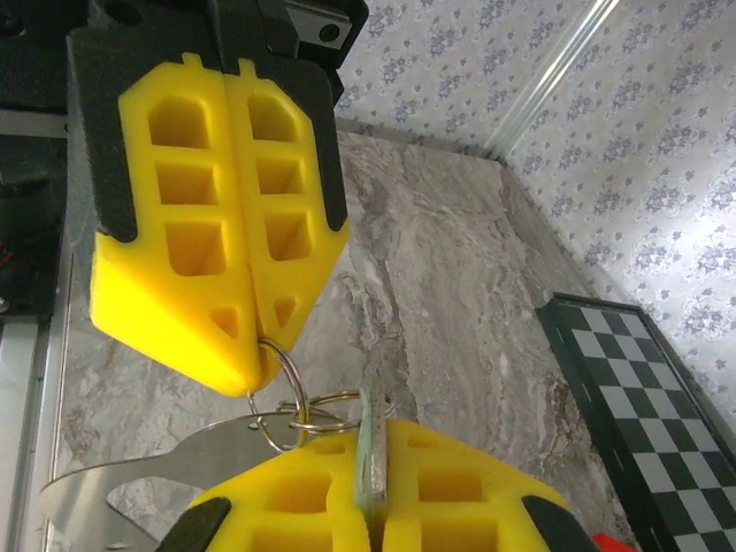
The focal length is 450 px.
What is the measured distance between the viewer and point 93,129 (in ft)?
0.243

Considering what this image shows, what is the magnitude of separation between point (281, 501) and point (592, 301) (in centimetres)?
65.8

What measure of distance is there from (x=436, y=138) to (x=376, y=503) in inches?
35.16

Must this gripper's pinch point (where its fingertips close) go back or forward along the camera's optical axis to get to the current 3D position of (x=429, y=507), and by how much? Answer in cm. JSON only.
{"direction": "back", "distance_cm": 3.2}

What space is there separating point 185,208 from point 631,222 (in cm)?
77.3

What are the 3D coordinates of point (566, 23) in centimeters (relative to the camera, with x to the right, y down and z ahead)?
(33.7, -43.3, 76.1)

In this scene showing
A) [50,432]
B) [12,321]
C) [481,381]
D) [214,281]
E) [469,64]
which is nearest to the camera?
[214,281]

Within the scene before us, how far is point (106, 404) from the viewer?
0.341m

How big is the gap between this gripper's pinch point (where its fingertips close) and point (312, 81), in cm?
8.2

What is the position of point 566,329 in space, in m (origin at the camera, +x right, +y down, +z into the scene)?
(0.255, 0.069, 0.580)

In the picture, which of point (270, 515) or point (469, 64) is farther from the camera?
point (469, 64)

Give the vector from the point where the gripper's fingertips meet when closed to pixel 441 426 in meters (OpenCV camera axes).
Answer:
(0.071, 0.115, 0.359)

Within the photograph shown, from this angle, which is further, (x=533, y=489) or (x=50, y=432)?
(x=50, y=432)

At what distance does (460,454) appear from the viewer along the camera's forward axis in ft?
0.248

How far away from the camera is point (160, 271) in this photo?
7.7cm

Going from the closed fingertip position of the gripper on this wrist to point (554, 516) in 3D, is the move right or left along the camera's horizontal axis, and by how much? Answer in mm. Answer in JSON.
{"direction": "right", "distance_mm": 23}

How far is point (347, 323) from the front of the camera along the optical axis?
1.595 feet

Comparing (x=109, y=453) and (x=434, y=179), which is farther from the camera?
(x=434, y=179)

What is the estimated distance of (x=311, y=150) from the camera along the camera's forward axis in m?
0.099

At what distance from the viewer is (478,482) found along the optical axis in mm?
68

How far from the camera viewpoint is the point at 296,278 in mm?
93

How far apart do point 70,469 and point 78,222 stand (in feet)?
0.986

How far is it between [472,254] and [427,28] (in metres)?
0.363

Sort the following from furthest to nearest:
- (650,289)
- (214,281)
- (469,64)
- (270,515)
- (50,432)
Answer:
1. (469,64)
2. (650,289)
3. (50,432)
4. (214,281)
5. (270,515)

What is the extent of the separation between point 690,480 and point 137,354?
58.2cm

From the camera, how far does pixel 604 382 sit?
535 millimetres

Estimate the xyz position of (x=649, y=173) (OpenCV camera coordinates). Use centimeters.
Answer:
(43.1, -16.0, 68.7)
